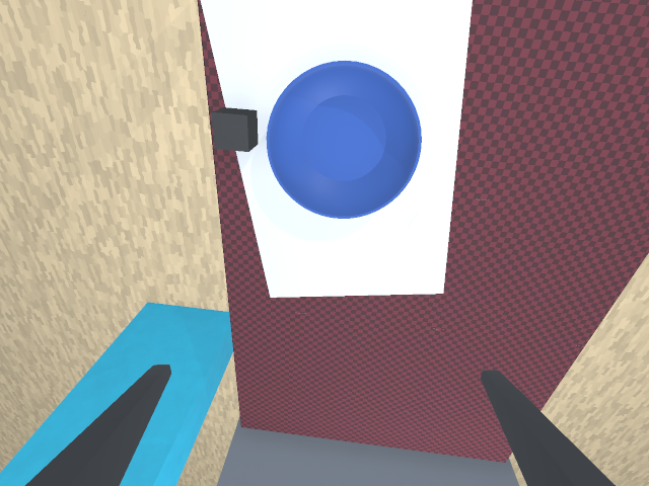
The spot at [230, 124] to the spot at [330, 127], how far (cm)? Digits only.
10.8
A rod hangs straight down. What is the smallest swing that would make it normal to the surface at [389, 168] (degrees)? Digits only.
42
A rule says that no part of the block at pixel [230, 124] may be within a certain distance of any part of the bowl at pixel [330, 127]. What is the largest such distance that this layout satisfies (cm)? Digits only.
2.3
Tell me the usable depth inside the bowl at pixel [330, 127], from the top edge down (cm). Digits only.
3.8
